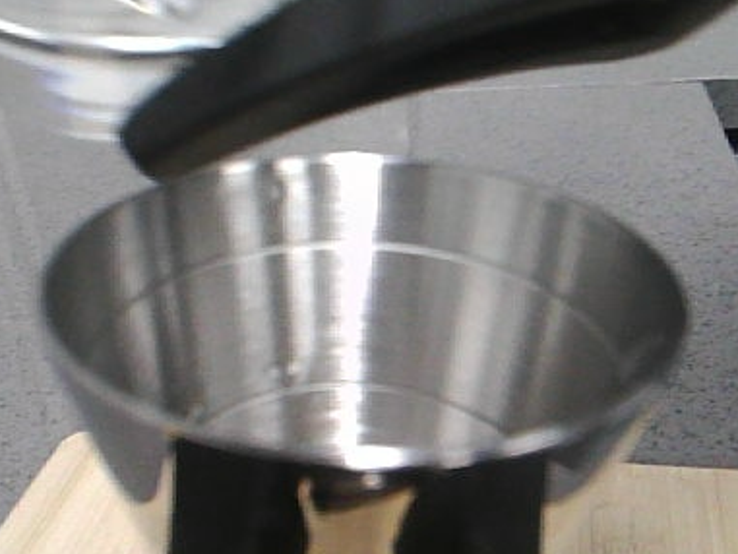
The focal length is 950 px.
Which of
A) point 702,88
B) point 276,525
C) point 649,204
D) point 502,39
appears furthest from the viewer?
point 702,88

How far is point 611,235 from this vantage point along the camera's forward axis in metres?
0.115

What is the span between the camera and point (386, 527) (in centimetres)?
6.4

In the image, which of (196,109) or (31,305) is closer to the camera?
(196,109)

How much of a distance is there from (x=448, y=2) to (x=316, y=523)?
5.0 cm

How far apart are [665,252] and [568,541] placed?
237mm

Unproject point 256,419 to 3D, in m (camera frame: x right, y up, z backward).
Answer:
(-0.016, -0.021, -0.138)

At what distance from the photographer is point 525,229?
0.411ft

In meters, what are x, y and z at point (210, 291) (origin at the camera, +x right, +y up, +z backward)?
(-0.021, -0.002, -0.128)

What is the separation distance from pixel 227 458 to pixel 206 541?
0.010 meters

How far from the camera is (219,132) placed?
96 mm

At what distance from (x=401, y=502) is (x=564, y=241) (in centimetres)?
6.5

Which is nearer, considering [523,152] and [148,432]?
[148,432]

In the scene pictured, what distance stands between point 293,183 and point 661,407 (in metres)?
0.297

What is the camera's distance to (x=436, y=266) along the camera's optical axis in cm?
13.3

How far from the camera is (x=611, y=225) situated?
0.115m

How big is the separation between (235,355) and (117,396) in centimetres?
6.5

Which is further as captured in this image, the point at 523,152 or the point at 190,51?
the point at 523,152

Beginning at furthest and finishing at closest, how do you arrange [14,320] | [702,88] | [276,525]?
1. [702,88]
2. [14,320]
3. [276,525]

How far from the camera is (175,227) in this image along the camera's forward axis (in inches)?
4.78

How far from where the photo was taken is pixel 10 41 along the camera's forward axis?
116mm

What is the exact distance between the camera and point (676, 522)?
0.999 feet

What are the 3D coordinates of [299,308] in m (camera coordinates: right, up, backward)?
(-0.010, -0.005, -0.136)
